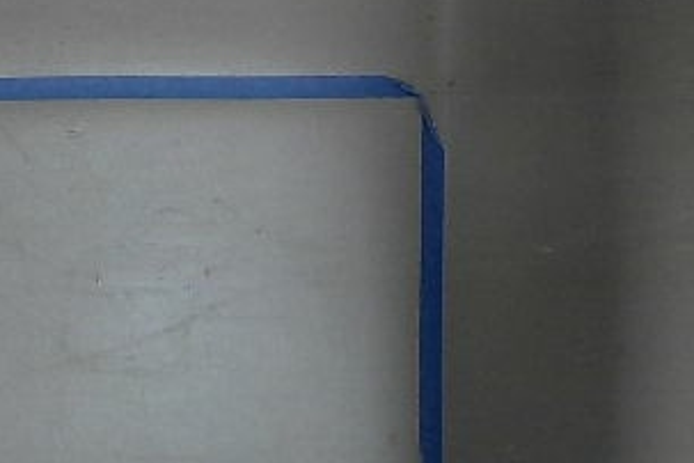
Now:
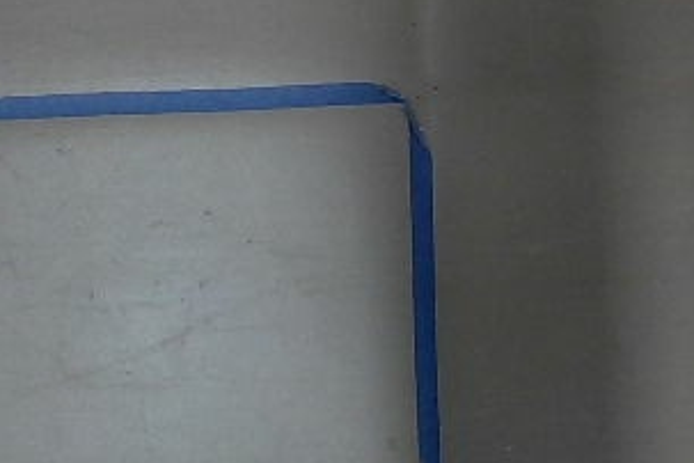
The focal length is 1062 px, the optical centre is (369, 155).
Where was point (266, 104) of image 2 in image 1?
[280, 93]
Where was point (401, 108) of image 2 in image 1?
[416, 103]
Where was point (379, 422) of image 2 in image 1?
[381, 417]
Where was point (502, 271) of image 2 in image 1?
[511, 270]
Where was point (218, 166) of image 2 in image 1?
[229, 154]
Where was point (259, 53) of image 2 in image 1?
[275, 42]
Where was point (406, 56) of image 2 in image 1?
[422, 50]
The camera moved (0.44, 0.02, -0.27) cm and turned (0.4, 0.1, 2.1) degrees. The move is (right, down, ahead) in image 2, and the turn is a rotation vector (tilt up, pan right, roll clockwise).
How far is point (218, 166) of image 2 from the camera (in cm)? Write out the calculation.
In image 1: (229, 154)
Lens distortion: small
Corrected for the turn = (229, 154) rotated by (-0.4, -0.1, -2.1) degrees = (227, 167)
Shift in x = 227 − 218 = 9 px, too small to triangulate
Depth by eye ≈ 47.2 cm
